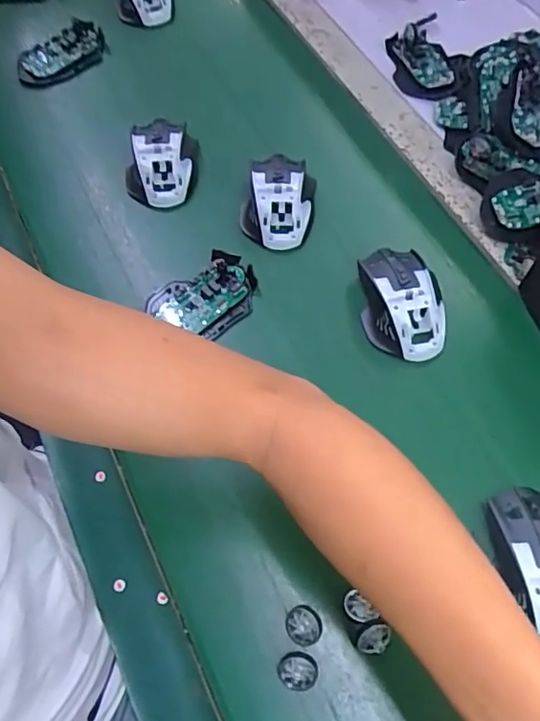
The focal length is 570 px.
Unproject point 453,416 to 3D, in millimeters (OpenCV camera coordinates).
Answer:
(158, 48, 488)

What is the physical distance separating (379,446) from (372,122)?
1.563ft

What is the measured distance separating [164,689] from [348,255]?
0.395m

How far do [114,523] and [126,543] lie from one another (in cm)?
1.8

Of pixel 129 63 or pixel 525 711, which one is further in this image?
pixel 129 63

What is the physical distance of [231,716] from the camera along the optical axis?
0.391 m

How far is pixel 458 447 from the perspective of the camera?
1.558 feet

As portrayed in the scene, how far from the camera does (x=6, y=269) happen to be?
27.2cm

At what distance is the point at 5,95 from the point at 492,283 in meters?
0.602

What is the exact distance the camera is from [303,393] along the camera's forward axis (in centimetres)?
33.2

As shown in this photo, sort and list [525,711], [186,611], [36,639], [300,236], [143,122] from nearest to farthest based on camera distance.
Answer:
[525,711] → [36,639] → [186,611] → [300,236] → [143,122]

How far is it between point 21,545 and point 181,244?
0.319 metres

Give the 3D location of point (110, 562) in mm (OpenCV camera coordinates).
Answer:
(-122, 154, 432)

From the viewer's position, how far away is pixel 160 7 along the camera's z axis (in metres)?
0.716

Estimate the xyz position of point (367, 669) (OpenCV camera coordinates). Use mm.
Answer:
(69, 221, 405)

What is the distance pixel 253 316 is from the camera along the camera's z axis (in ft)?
1.736

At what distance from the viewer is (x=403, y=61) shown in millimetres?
679

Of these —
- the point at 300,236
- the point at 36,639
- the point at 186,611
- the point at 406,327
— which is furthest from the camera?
the point at 300,236

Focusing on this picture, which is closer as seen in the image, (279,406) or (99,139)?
(279,406)

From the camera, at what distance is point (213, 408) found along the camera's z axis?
304mm

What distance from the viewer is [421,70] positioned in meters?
0.664

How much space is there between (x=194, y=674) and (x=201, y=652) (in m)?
0.015

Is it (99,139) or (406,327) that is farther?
(99,139)
